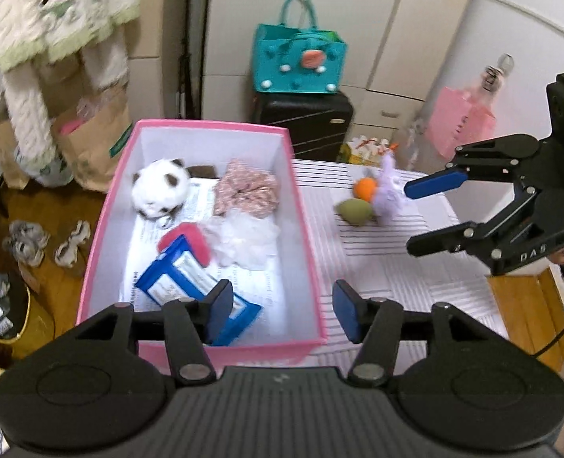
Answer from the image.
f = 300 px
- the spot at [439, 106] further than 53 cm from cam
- Yes.
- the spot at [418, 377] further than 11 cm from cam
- No.
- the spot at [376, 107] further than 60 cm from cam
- Yes.
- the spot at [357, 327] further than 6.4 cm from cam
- Yes.
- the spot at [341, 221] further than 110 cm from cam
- No.
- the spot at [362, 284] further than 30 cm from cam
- Yes.
